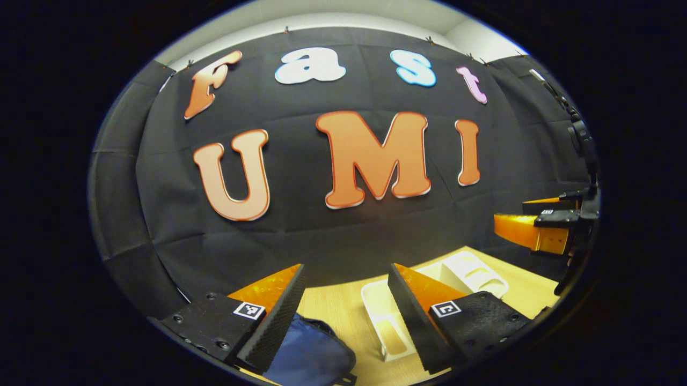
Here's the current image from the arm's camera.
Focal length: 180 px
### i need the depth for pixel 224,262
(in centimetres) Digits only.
53.6

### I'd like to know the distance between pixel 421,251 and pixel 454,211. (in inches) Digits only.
9.2

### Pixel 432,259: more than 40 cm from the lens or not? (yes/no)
yes

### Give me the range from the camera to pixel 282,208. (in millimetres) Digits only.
509

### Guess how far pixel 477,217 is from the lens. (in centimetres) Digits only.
64.0

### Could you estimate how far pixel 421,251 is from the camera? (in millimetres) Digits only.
616

